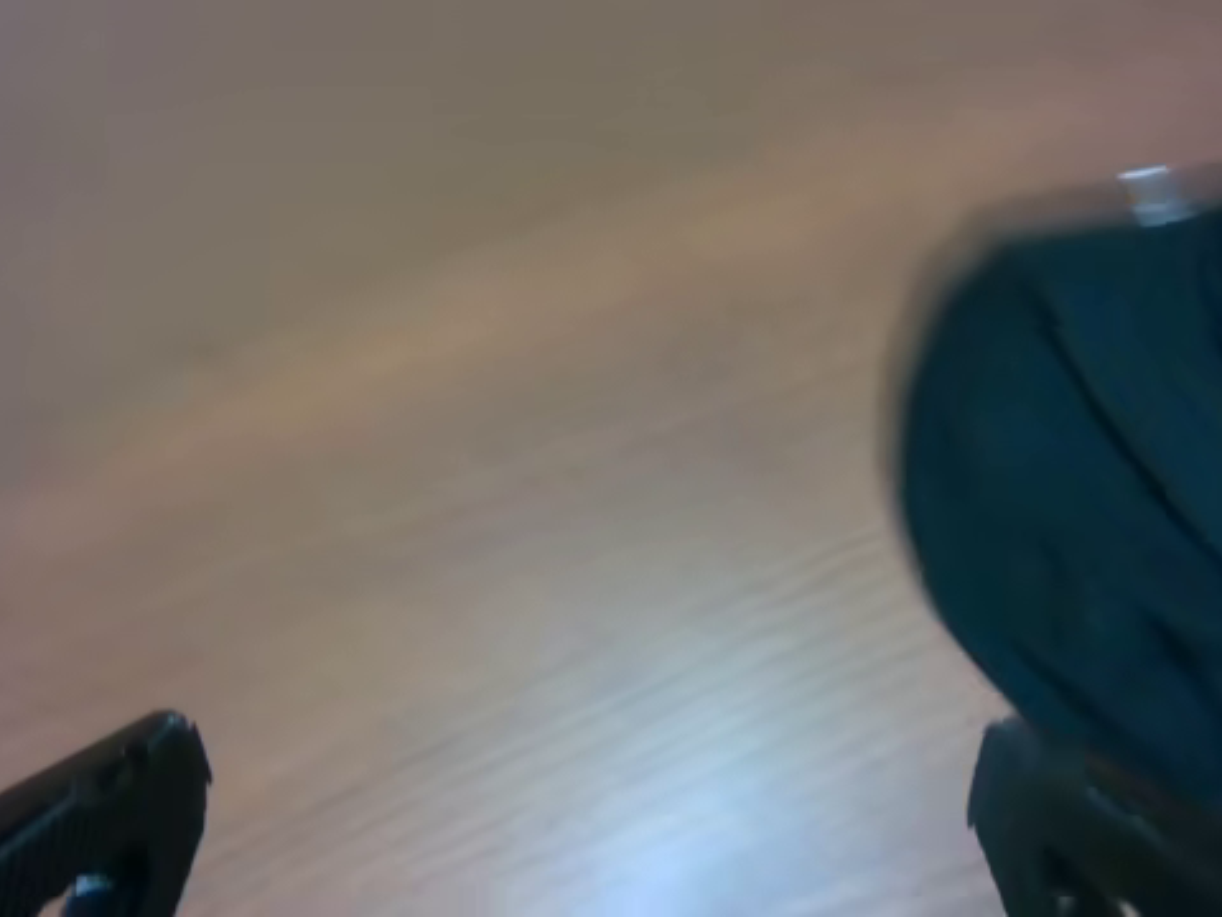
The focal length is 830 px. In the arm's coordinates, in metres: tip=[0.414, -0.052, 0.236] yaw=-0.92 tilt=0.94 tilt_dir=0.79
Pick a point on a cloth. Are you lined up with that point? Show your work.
Cloth: at (1159, 431)
Going straight down, the gripper lands at: (710, 862)
Offset right in the image ≈ 0.199 m
Offset up in the image ≈ 0.162 m
Image right, in the arm's axes = (cos(yaw), sin(yaw)) = (cos(-0.92), sin(-0.92)) = (0.606, -0.796)
Image up, in the arm's axes = (-sin(yaw), cos(yaw)) = (0.796, 0.606)
Move = offset right · image right + offset up · image up = 0.199 · (0.606, -0.796) + 0.162 · (0.796, 0.606) = (0.250, -0.060) m
Target = tip + move = (0.414, -0.052) + (0.250, -0.060) = (0.664, -0.112) m
Length of the move = √(0.250² + (-0.060)²) = 0.257 m
Lined up (within 0.02 m)? 0.257 ≥ 0.02, so no
